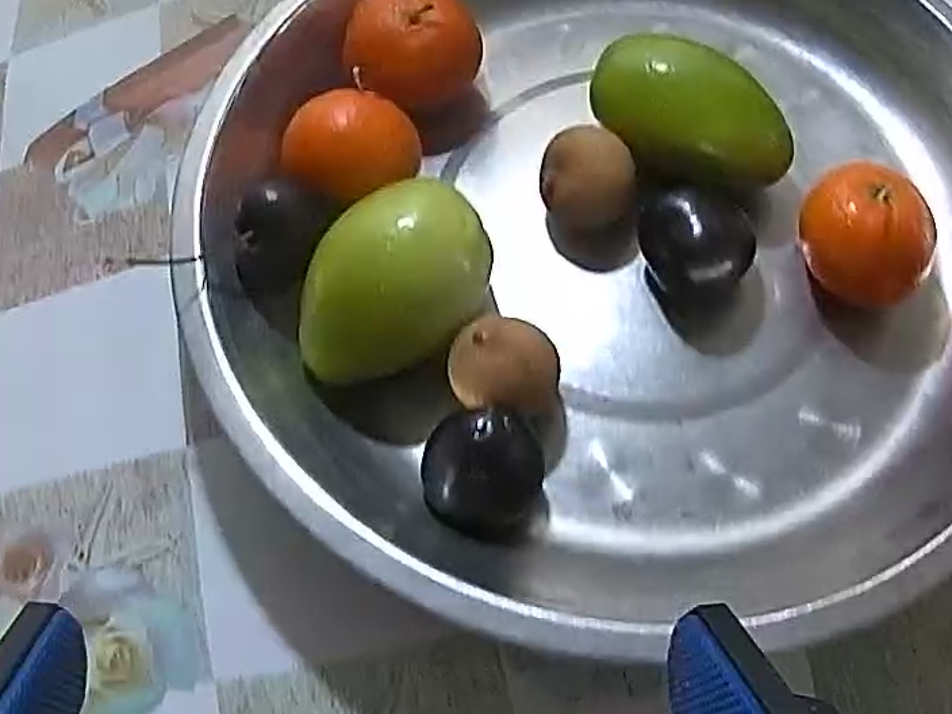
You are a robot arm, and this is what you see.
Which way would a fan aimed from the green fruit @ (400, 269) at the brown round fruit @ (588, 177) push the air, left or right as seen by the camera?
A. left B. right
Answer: B
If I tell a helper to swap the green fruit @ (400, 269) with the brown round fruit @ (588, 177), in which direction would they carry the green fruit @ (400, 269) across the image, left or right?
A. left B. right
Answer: B
